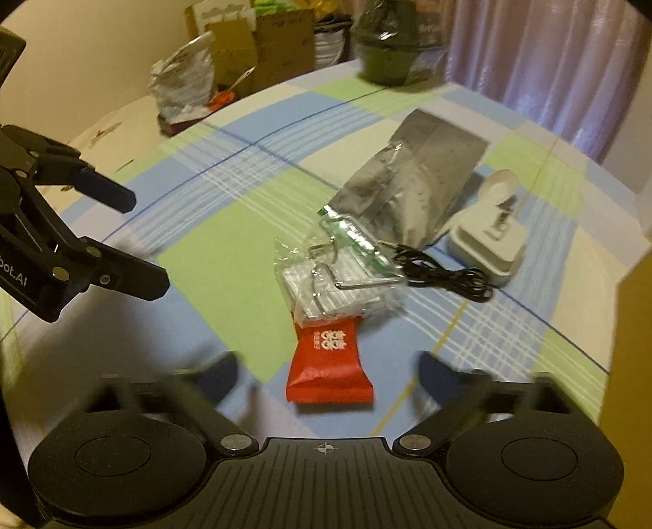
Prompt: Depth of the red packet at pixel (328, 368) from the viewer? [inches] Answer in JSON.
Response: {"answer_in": 6.3}

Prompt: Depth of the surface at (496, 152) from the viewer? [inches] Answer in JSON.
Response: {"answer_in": 13.2}

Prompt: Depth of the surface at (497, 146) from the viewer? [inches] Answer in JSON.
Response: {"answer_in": 13.7}

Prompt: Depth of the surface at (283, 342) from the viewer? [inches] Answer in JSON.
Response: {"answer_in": 7.6}

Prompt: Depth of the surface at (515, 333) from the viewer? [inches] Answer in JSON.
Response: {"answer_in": 7.7}

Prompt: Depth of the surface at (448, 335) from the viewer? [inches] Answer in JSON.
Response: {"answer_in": 7.8}

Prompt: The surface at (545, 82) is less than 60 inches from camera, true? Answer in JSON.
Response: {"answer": true}

